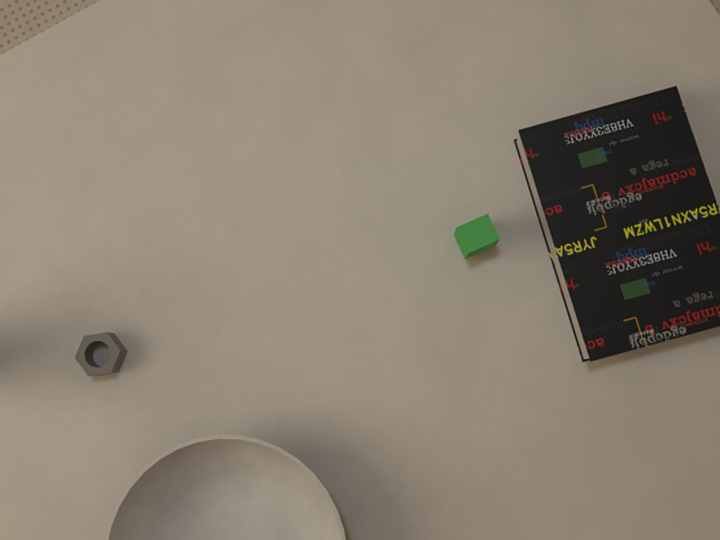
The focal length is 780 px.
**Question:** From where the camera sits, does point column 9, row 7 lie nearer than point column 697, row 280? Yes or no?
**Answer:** No

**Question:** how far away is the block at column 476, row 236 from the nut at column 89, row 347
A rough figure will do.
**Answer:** It comes to 32 cm.

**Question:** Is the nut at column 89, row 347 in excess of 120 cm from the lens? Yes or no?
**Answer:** No

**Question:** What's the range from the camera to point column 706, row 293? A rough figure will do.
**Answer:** Somewhere near 59 cm.

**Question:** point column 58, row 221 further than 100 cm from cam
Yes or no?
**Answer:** No

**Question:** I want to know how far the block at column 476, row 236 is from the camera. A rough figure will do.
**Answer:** I'd estimate 59 cm.

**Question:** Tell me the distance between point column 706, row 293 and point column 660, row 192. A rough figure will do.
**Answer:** I'd say 8 cm.

